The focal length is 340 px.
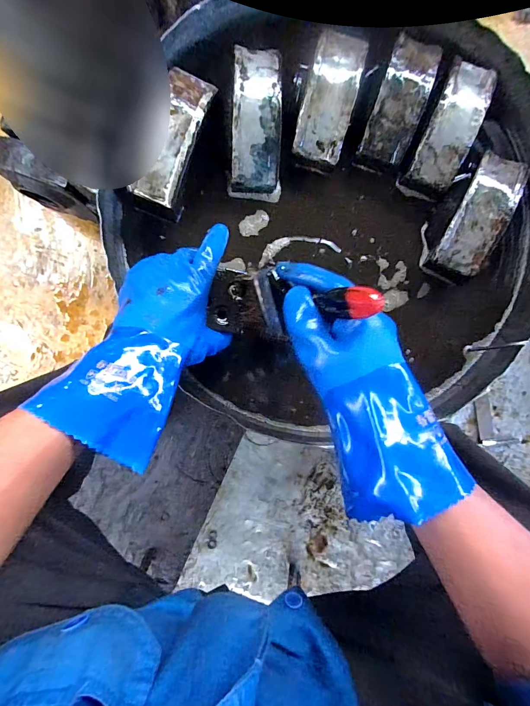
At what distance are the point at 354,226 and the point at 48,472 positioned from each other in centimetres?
45.4

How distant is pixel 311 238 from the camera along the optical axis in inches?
18.75

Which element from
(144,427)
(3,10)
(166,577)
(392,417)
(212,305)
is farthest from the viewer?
(166,577)

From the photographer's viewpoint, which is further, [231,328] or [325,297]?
[231,328]

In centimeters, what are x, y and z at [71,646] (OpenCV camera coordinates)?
(-12.1, 18.4, 21.5)

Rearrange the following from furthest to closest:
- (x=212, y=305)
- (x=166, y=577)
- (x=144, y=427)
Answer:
(x=166, y=577) > (x=212, y=305) > (x=144, y=427)

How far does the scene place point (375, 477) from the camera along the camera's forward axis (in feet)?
0.85

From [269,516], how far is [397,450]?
2.101ft

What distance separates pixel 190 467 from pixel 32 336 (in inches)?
19.34

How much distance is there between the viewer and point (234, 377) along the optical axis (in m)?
0.47

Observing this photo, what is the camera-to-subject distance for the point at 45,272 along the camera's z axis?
0.82m

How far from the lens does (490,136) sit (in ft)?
1.65

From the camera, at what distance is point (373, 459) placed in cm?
26.1

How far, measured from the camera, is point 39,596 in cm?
31.3

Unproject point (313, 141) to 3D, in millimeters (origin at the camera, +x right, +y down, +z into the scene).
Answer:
(61, -268, 436)

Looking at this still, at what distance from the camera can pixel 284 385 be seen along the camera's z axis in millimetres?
475

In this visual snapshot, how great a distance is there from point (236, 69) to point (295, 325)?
13.62 inches

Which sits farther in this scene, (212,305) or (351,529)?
(351,529)

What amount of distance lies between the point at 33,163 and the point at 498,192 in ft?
2.53

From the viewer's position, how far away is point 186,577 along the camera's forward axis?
0.79m

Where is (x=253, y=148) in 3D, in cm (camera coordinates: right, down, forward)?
(-1.4, -25.3, 42.6)

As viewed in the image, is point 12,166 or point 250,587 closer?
point 12,166

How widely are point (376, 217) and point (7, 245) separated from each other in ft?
2.76
